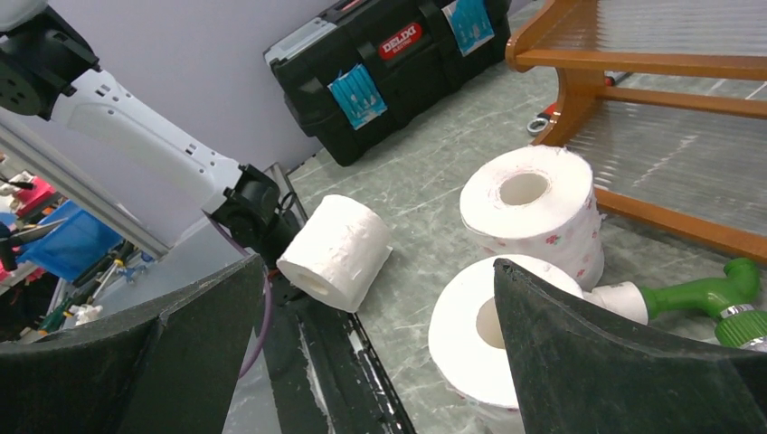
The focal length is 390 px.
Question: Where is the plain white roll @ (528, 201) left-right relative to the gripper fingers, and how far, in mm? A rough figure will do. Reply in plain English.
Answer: For the plain white roll @ (528, 201): 124 mm to the right.

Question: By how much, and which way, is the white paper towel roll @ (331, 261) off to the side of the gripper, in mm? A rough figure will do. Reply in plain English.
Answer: Probably 60 mm to the left.

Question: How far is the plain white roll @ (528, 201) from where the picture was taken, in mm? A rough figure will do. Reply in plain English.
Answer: Maybe 336 mm.

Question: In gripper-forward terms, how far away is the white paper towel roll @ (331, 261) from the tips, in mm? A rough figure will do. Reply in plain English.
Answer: 159 mm from the fingertips.

